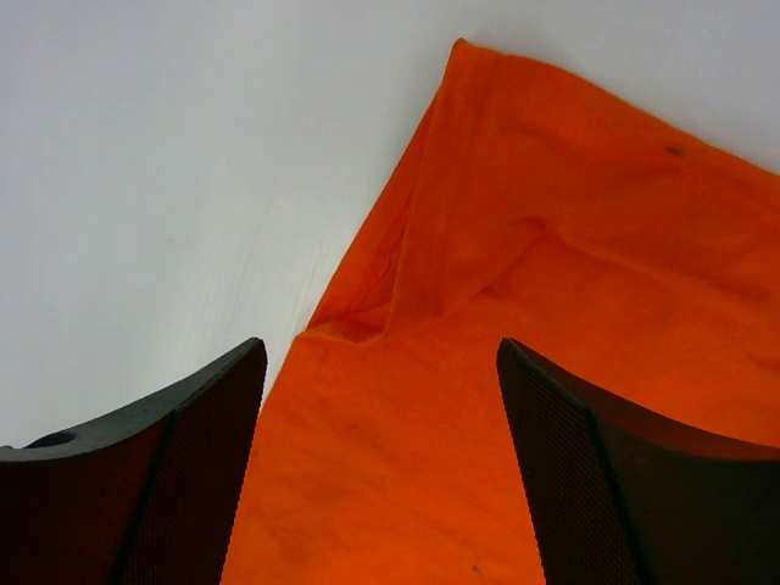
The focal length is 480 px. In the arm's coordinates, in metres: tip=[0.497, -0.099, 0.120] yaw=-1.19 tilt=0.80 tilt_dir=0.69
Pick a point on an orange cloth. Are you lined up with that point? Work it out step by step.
Orange cloth: pixel (545, 216)
Going straight down, the gripper lands at: (439, 307)
Gap right in the picture ≈ 0.049 m
Gap up in the picture ≈ 0.045 m
Picture right, in the arm's axes = (cos(yaw), sin(yaw)) = (cos(-1.19), sin(-1.19)) = (0.372, -0.928)
Picture up, in the arm's axes = (-sin(yaw), cos(yaw)) = (0.928, 0.372)
Move = gap right × picture right + gap up × picture up = 0.049 × (0.372, -0.928) + 0.045 × (0.928, 0.372) = (0.060, -0.029) m
New position = tip + move = (0.497, -0.099) + (0.060, -0.029) = (0.557, -0.128) m
Length of the move = √(0.060² + (-0.029)²) = 0.067 m
Lined up (within 0.02 m)? 0.067 ≥ 0.02, so no
